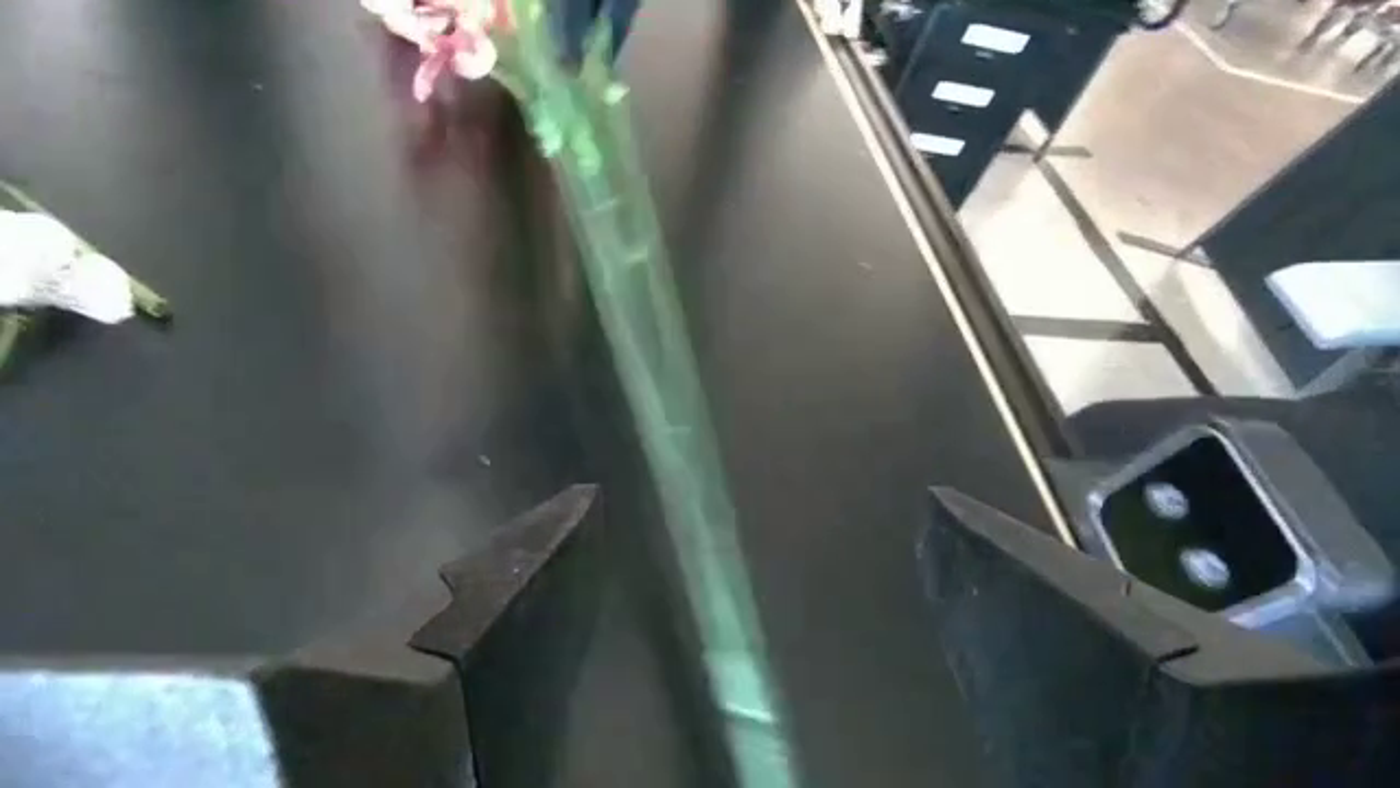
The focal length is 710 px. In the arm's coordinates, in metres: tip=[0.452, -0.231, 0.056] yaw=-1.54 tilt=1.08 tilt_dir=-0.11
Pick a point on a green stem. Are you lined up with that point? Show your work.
Green stem: pixel (646, 395)
Going straight down, the gripper lands at: (686, 658)
Error right in the image ≈ -0.014 m
Error up in the image ≈ 0.069 m
Image right, in the arm's axes = (cos(yaw), sin(yaw)) = (cos(-1.54), sin(-1.54)) = (0.031, -1.000)
Image up, in the arm's axes = (-sin(yaw), cos(yaw)) = (1.000, 0.031)
Move = error right × image right + error up × image up = -0.014 × (0.031, -1.000) + 0.069 × (1.000, 0.031) = (0.069, 0.016) m
Target = tip + move = (0.452, -0.231) + (0.069, 0.016) = (0.521, -0.215) m
Length of the move = √(0.069² + 0.016²) = 0.071 m
Lined up (within 0.02 m)? 0.071 ≥ 0.02, so no
